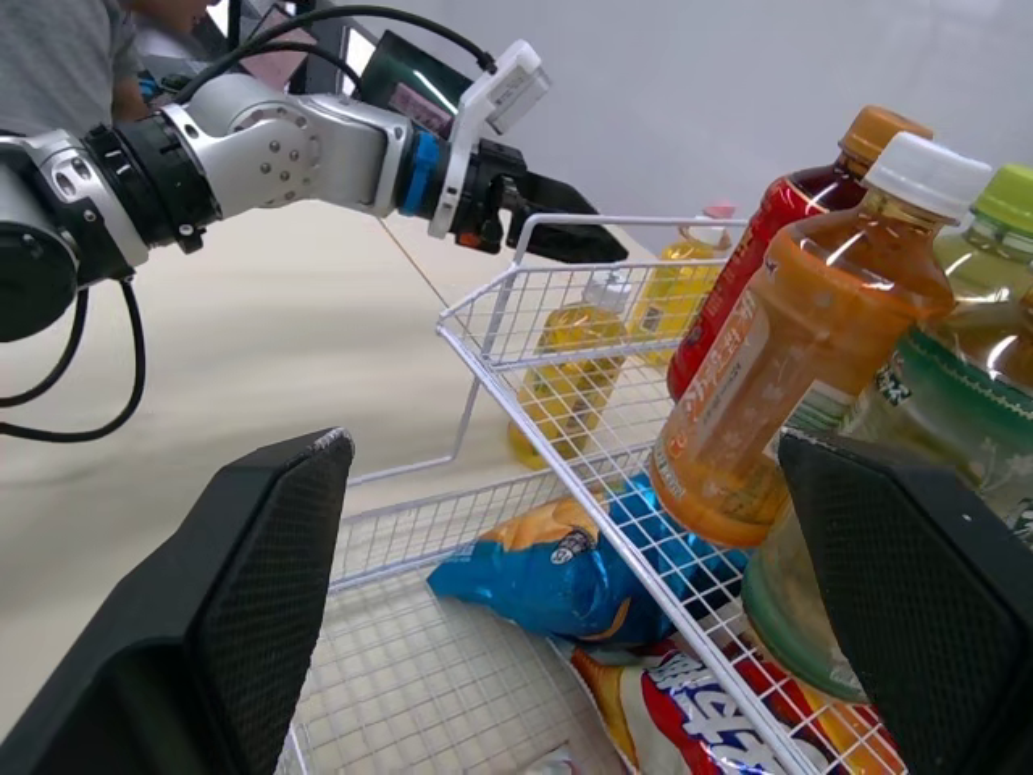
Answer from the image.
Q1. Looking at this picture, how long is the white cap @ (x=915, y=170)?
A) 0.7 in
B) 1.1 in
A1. B) 1.1 in

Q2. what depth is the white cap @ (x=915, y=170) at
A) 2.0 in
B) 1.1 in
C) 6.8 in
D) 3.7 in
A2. C) 6.8 in

